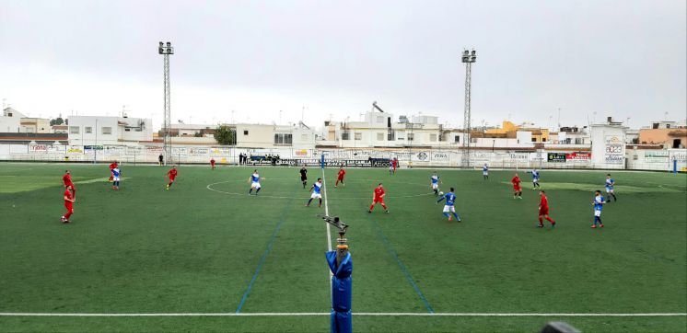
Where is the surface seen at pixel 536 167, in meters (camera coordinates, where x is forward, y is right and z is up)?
(71.62, 30.05, -0.22)

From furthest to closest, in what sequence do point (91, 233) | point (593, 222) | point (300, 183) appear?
point (300, 183)
point (593, 222)
point (91, 233)

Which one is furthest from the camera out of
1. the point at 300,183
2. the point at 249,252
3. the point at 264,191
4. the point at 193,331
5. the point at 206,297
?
the point at 300,183

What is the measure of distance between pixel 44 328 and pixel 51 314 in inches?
33.0

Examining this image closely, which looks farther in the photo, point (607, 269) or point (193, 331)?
point (607, 269)

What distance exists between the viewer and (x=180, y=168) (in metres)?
59.0

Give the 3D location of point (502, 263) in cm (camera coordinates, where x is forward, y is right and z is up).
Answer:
(1423, 492, -301)

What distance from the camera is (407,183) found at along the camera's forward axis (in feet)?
139

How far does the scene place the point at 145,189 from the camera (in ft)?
113

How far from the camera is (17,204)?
1003 inches

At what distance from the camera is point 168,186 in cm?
3447

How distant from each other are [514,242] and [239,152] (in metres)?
60.2

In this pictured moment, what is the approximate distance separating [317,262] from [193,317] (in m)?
5.07

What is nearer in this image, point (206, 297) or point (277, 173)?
point (206, 297)

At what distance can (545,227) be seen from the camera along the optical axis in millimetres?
20656

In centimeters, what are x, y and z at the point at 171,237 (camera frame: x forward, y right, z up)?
(1738, -649, -270)

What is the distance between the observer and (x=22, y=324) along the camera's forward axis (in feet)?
29.8

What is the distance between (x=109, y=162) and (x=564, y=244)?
69323 millimetres

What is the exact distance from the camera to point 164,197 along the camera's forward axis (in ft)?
97.1

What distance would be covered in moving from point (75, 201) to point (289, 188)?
1492 cm

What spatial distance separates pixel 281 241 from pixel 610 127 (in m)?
71.1

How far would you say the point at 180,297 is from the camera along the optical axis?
10719 mm

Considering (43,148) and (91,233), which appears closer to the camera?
(91,233)
